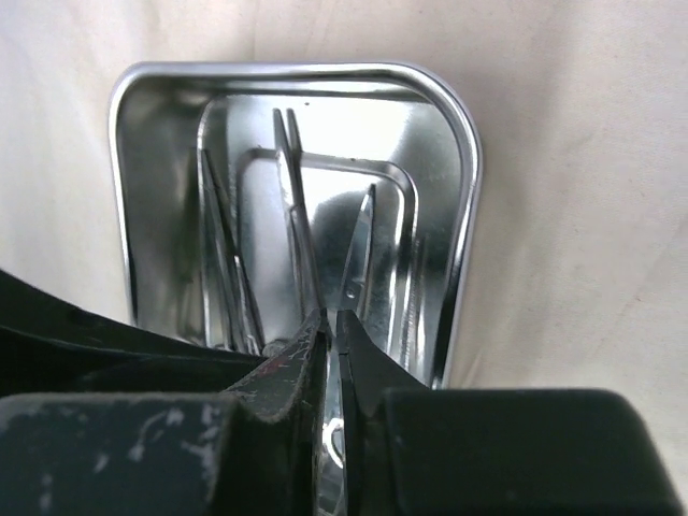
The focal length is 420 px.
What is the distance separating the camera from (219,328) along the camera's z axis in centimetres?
24.5

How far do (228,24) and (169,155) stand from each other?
2.63 inches

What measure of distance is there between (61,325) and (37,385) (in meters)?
0.020

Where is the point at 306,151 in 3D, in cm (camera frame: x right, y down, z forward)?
(-1.6, -4.9, 18.6)

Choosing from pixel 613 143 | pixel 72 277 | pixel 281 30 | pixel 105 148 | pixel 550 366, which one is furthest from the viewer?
pixel 72 277

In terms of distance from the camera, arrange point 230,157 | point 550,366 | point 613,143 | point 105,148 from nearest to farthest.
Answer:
point 613,143
point 550,366
point 230,157
point 105,148

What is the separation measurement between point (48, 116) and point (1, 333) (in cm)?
22.2

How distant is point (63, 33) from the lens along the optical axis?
246 millimetres

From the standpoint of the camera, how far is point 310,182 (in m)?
0.189

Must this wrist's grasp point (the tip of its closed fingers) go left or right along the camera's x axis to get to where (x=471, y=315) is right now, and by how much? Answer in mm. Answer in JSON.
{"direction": "right", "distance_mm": 54}

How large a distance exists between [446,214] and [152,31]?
17.7 centimetres

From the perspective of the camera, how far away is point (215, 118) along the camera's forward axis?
206 millimetres

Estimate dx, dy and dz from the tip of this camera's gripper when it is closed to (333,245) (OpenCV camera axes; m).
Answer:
(-0.001, -0.027, 0.043)

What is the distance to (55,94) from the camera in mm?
266

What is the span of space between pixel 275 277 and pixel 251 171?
2.12 inches

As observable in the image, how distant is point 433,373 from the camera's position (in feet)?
0.549

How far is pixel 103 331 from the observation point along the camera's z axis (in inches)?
5.46

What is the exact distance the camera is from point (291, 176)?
0.193 meters

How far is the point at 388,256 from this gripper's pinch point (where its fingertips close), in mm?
44

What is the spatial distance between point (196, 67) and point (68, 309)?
99 millimetres

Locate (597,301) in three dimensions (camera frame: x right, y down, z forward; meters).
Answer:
(0.086, 0.014, 0.142)

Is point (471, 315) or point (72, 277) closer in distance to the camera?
point (471, 315)

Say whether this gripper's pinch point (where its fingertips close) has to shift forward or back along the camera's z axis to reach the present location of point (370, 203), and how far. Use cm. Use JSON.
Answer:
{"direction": "forward", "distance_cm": 2.8}

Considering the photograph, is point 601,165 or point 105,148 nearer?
point 601,165

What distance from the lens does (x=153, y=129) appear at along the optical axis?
0.633 ft

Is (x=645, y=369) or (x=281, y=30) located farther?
(x=281, y=30)

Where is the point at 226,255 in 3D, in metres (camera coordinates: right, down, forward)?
(-0.063, -0.003, 0.227)
